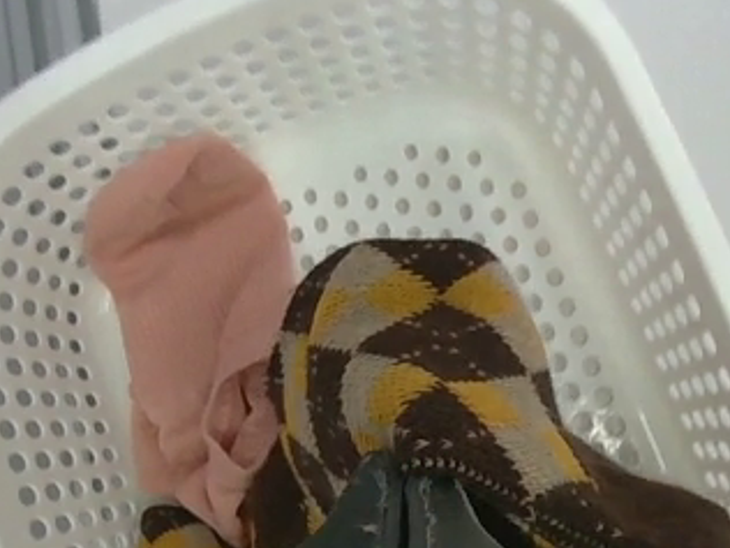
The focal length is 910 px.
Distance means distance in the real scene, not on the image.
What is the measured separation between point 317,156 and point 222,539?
15.0 cm

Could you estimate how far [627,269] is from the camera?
1.027 feet

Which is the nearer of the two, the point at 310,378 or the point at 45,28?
the point at 310,378

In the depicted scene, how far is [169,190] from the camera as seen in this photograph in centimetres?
34.4

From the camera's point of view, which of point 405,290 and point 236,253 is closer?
point 405,290

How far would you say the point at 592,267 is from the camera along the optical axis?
33.4cm

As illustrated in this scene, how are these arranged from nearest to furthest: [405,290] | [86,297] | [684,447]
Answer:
[405,290] → [684,447] → [86,297]

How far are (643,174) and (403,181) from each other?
0.358 feet

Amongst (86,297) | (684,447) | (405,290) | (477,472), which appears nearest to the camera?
(477,472)

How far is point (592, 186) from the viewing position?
0.312m

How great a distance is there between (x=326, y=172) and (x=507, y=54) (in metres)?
0.086

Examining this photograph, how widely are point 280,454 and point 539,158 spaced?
0.146m

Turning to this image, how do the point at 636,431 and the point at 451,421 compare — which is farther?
the point at 636,431

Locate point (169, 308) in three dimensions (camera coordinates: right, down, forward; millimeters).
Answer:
(-74, 14, 348)

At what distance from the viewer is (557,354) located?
33.4 cm

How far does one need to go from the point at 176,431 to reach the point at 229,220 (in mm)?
82

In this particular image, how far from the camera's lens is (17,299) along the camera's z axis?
330 mm

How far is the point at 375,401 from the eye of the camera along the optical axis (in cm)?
14.1

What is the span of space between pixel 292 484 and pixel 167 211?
11.5 centimetres

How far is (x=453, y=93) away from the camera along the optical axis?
347 mm

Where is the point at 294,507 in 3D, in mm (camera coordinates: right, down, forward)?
(-24, 79, 299)

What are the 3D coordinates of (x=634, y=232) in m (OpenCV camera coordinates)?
(0.087, -0.013, 0.291)

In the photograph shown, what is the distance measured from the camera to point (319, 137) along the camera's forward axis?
0.359 metres
